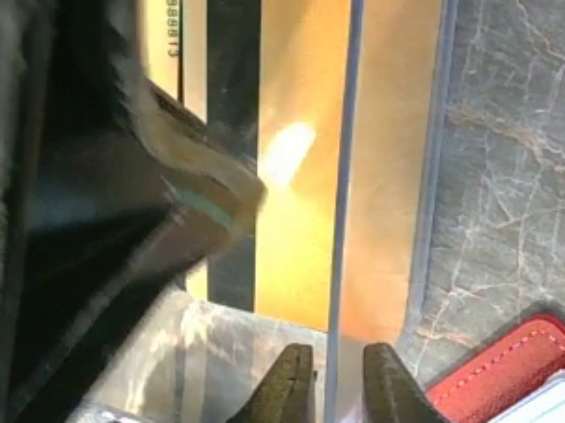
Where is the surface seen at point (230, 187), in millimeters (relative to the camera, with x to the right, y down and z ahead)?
(-9, -4, 139)

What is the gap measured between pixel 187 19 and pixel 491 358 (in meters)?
0.103

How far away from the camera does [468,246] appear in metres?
0.182

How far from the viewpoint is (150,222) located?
4.88 inches

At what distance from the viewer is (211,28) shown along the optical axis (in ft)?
0.585

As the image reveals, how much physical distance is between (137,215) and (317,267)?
0.073 metres

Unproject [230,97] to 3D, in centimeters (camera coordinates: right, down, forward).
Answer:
(-1.1, -2.5, 18.1)

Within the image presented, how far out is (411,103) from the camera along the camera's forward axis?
0.561 feet

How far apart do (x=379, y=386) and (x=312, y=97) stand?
75mm

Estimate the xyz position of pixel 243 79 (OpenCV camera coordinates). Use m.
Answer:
(-0.008, -0.028, 0.178)

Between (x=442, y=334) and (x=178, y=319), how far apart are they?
7.5 centimetres

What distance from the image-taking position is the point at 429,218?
184 mm

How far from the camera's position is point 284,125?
177mm

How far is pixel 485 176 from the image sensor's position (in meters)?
0.175

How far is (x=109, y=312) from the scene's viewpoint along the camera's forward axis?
0.415ft

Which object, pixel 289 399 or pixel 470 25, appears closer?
pixel 289 399

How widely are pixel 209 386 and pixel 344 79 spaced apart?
107mm

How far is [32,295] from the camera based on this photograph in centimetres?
11.2

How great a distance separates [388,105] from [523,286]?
5.2 cm
